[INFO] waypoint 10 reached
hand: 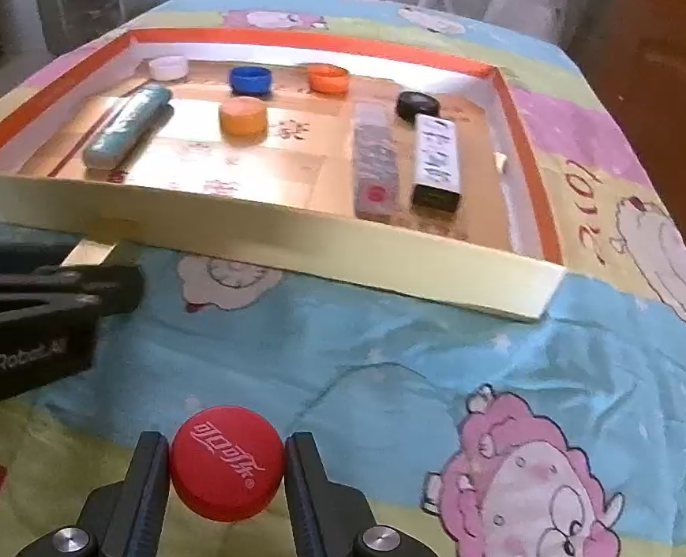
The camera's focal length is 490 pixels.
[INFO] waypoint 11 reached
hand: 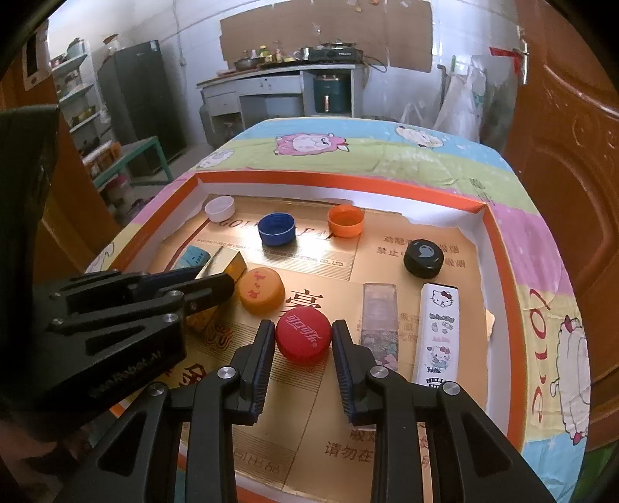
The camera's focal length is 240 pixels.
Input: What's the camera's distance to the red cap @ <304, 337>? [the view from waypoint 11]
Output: About 11.5 centimetres from the camera.
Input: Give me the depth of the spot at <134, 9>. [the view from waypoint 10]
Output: 166.3 centimetres, roughly.
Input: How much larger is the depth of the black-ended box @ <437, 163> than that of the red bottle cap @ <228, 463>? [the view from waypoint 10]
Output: 14.4 centimetres.
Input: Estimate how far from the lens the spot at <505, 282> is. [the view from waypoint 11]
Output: Depth: 11.8 centimetres.
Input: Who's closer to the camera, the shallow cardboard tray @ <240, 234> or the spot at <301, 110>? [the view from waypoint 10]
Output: The shallow cardboard tray @ <240, 234> is nearer.
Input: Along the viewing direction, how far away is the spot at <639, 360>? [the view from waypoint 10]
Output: The depth is 19.5 centimetres.
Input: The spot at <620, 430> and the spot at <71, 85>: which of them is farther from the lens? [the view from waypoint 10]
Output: The spot at <71, 85>, it's more distant.
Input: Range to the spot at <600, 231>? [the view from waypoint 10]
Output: I'd say 26.0 centimetres.
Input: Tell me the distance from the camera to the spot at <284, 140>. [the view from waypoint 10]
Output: Maybe 27.2 centimetres.
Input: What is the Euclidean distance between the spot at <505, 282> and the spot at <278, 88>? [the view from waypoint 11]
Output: Around 166.4 centimetres, point to point.
